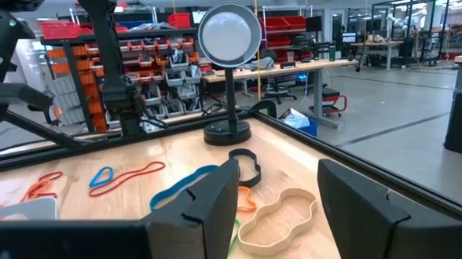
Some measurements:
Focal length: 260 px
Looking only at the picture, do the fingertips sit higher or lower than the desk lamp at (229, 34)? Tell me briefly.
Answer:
In the picture, the fingertips appear lower than the desk lamp at (229, 34).
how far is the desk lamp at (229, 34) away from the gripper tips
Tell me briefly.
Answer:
Estimated at 432 mm.
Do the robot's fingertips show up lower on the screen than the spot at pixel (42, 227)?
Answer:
No.
